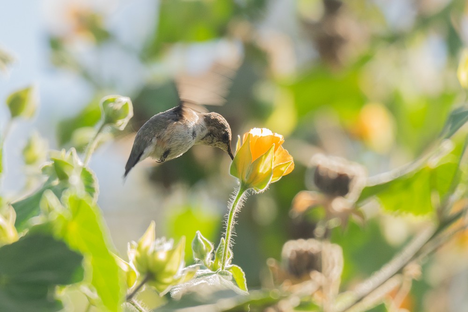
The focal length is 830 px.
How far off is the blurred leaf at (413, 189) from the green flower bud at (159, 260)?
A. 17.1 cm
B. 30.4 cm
A
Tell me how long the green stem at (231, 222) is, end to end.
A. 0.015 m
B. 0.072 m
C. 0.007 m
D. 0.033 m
D
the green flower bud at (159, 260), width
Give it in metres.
0.022 m
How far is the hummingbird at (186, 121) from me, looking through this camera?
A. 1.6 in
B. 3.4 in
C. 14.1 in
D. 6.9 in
C
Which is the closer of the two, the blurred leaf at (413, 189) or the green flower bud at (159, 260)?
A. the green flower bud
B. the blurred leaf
A
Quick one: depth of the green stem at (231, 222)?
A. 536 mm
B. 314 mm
B
